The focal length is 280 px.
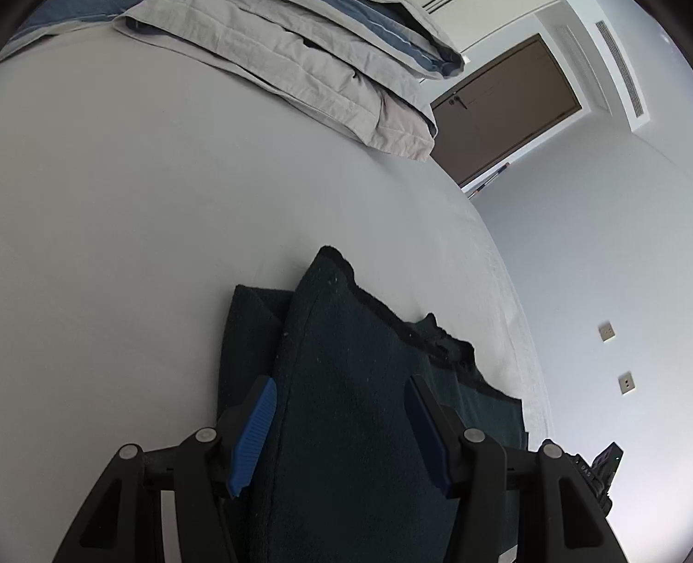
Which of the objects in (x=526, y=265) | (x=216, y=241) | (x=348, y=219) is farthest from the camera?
(x=526, y=265)

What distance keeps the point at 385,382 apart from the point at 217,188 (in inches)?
8.23

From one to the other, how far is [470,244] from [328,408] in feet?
2.396

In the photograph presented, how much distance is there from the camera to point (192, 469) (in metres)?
0.057

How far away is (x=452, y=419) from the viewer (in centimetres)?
8.0

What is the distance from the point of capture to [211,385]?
13.7 cm

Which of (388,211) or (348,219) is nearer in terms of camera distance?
(348,219)

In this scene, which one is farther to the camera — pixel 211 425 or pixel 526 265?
pixel 526 265

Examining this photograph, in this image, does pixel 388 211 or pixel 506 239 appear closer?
pixel 388 211

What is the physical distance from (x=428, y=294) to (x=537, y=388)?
0.534m

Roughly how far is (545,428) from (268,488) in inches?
29.59

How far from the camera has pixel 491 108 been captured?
73.55 inches

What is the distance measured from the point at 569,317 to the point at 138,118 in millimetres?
1885

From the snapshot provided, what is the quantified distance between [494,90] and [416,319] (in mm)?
2484

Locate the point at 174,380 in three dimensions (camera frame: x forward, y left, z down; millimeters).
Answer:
(123, 91, 51)

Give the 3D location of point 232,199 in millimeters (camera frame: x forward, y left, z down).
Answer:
(220, 95, -71)

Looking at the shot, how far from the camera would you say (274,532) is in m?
0.095

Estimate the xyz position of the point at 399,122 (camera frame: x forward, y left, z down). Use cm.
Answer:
(48.0, -10.2, -30.6)

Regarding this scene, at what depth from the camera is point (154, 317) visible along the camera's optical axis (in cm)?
13.2

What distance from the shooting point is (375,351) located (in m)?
0.216

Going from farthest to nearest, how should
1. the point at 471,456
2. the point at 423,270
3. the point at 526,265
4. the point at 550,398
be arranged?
the point at 526,265 > the point at 550,398 > the point at 423,270 > the point at 471,456

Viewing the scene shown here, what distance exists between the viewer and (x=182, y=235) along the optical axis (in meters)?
0.170

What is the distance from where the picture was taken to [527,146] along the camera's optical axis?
2005mm
